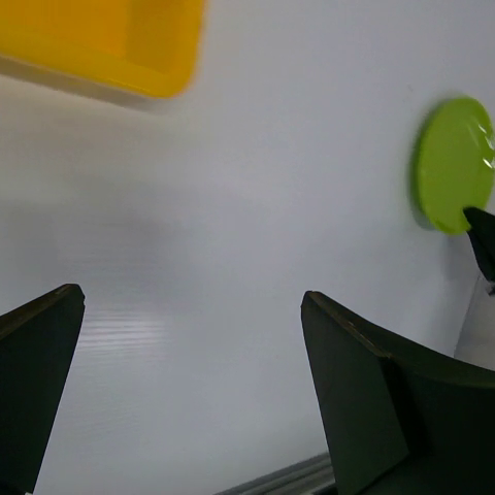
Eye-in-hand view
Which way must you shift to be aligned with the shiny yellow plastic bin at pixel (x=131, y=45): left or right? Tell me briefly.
Left.

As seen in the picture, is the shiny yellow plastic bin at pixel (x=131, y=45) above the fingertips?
Yes.

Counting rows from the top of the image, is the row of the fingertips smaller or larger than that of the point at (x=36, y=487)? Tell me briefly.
The row number is smaller for the fingertips.

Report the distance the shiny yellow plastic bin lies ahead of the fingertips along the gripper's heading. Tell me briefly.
The shiny yellow plastic bin: 13.2 centimetres.

